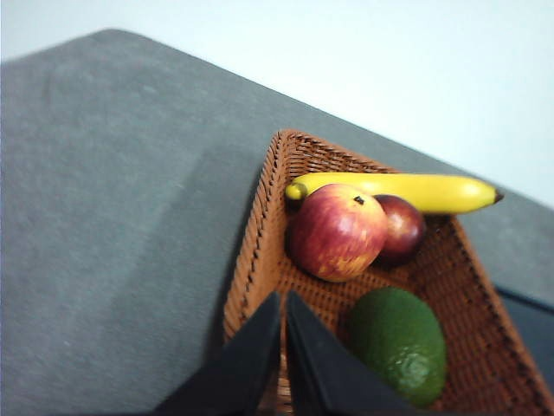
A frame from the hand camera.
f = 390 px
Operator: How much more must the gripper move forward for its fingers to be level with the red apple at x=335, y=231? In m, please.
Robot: 0.148m.
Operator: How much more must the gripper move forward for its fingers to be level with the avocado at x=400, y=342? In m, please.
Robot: 0.075m.
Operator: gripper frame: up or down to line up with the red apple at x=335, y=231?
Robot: Down.
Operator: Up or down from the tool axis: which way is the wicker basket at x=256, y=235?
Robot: Down.
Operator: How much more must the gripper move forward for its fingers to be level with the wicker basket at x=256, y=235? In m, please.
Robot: 0.114m.
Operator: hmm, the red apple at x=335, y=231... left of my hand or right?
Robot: Right.
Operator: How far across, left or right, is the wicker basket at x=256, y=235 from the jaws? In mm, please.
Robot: 17mm left.
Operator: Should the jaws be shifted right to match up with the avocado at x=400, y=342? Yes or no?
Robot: Yes.
